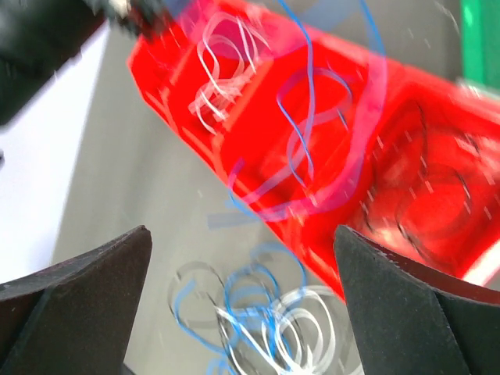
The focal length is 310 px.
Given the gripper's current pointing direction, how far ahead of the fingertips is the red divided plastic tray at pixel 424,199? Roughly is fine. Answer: 84 millimeters
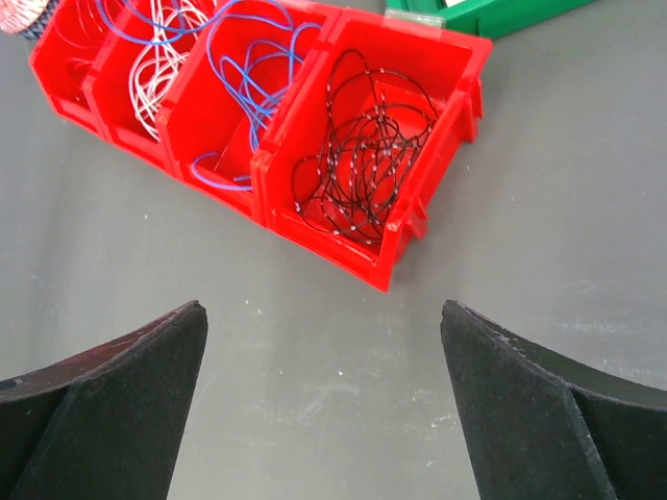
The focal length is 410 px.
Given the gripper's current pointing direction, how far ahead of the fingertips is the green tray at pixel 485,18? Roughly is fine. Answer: 256 millimeters
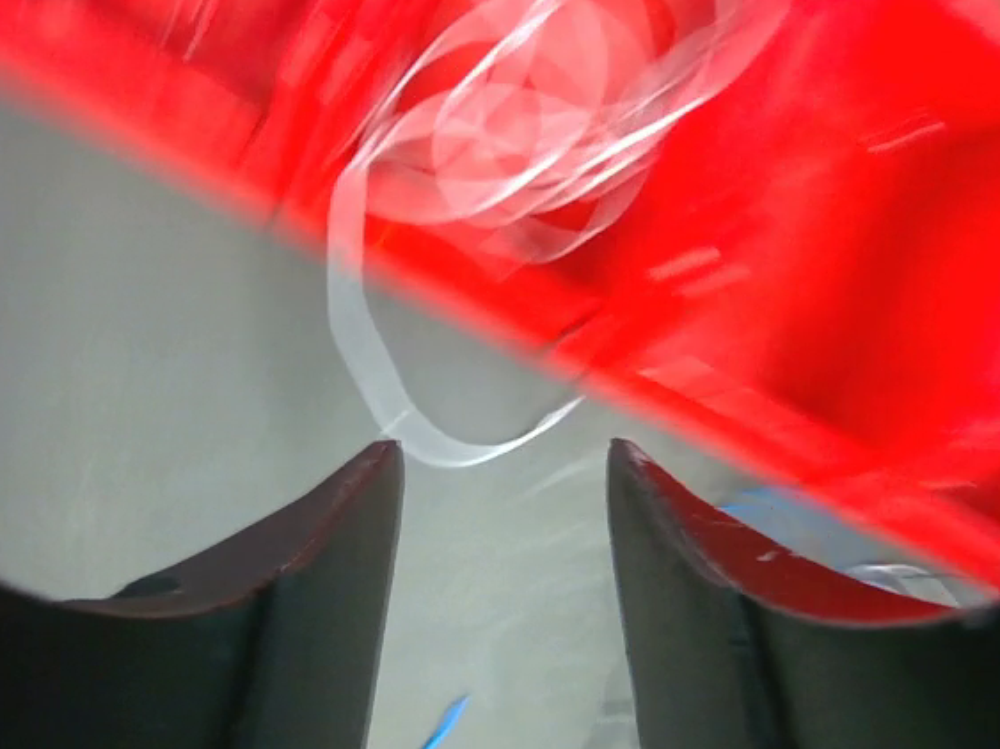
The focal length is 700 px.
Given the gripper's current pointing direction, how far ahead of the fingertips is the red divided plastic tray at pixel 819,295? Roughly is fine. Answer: 149 millimeters
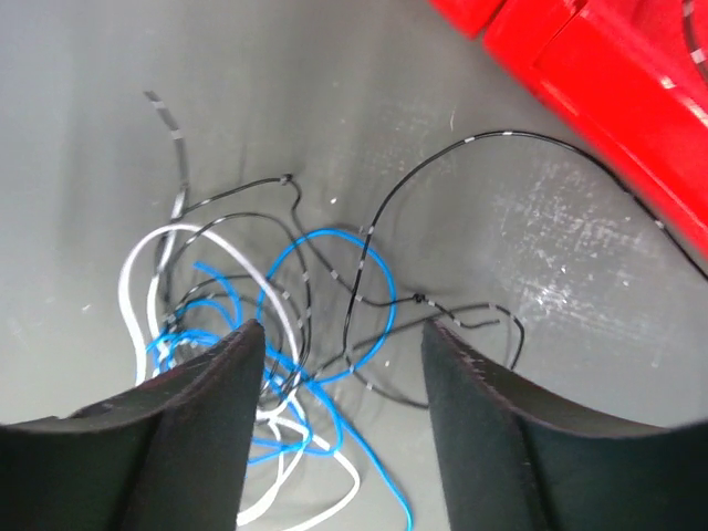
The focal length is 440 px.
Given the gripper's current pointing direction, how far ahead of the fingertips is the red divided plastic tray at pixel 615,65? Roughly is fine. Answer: 23 millimeters
